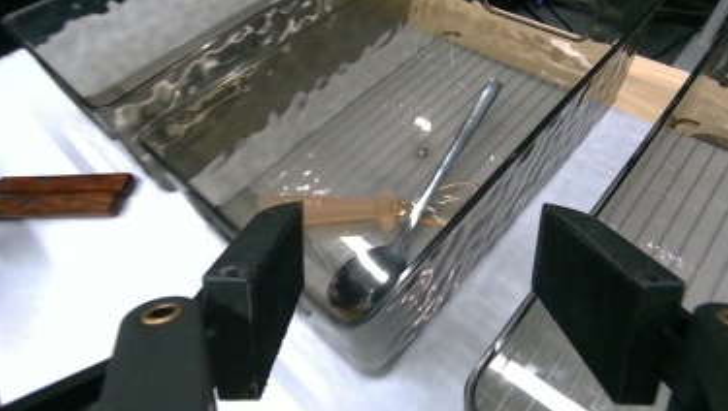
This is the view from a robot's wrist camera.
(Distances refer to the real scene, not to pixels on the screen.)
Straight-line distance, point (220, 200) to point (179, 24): 20.8 centimetres.
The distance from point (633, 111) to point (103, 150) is 38.3 centimetres.
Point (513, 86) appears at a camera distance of 30.9 centimetres.
